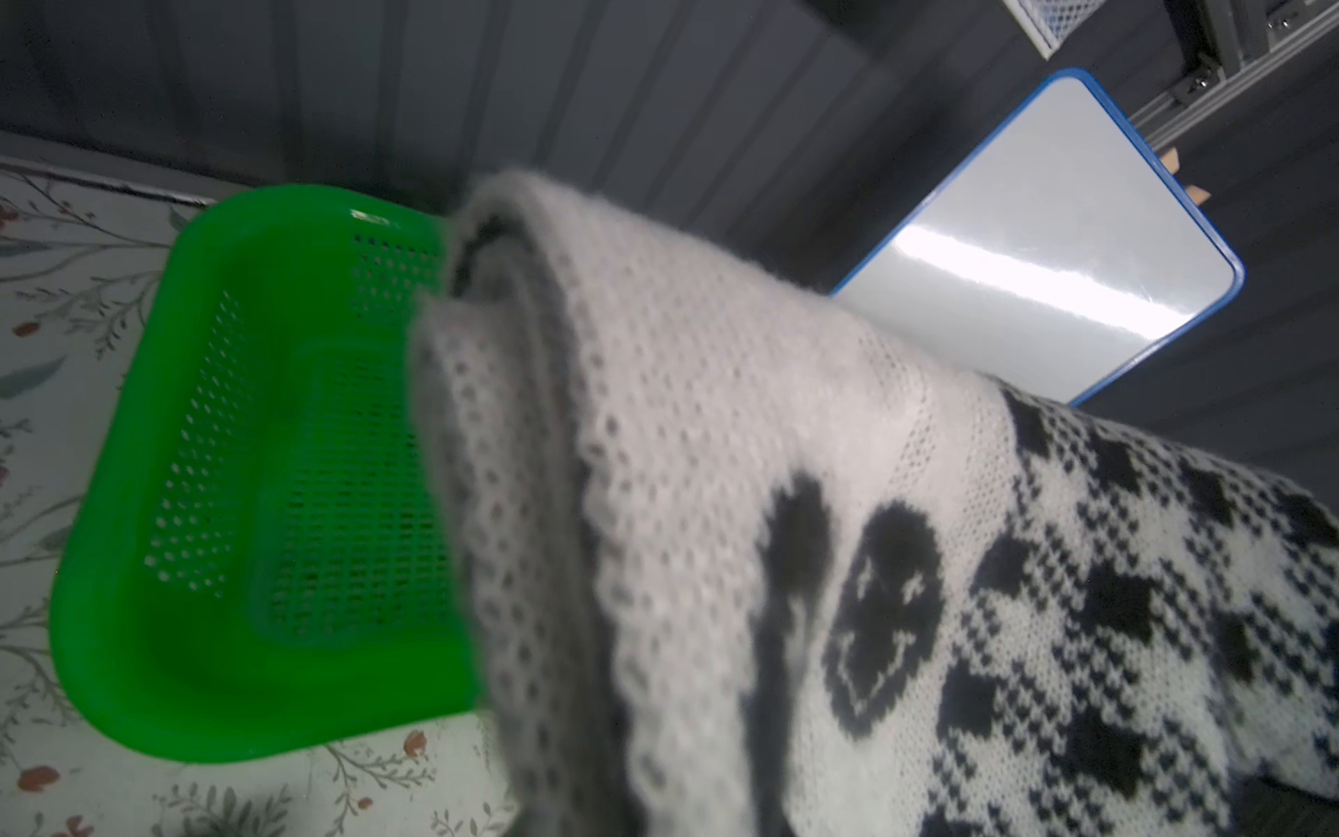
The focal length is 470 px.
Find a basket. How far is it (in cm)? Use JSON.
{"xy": [258, 626], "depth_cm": 24.7}
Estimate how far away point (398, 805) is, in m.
0.25
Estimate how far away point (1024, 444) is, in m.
0.14
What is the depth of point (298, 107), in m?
0.32
